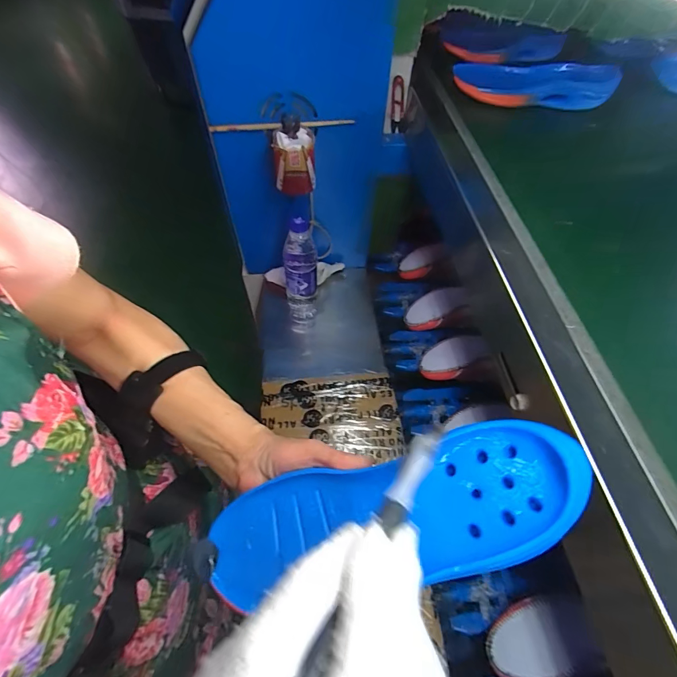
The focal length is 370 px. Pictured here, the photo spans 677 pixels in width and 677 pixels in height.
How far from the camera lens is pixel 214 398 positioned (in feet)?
1.169

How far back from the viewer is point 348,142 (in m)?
0.780

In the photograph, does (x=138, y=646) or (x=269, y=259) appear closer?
(x=138, y=646)

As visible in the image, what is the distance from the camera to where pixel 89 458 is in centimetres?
21.5

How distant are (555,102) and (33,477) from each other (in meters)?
0.736

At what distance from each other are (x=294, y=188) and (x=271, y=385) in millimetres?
348

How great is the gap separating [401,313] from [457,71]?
1.511 feet

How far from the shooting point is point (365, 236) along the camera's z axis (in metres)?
1.019

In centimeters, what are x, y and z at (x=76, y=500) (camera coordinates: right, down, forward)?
(-13.4, 8.3, 20.4)

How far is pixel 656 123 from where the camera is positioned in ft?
2.237

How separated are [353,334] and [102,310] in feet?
1.927

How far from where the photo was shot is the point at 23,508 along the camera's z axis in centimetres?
18.0

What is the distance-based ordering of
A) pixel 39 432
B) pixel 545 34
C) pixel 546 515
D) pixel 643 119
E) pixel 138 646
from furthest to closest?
pixel 643 119 > pixel 545 34 > pixel 138 646 > pixel 546 515 > pixel 39 432

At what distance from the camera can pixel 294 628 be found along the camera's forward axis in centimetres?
16.2

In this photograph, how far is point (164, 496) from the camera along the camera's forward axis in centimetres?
34.6

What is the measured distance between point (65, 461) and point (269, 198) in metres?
0.613

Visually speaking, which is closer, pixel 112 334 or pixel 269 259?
pixel 112 334

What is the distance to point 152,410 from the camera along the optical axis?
1.164ft

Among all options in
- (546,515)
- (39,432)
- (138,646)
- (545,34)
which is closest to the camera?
(39,432)

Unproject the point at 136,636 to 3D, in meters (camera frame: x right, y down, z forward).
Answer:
(-0.152, 0.223, 0.302)

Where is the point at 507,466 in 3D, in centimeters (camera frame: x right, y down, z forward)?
(10.9, 8.2, 24.1)

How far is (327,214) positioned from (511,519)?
91.5 cm
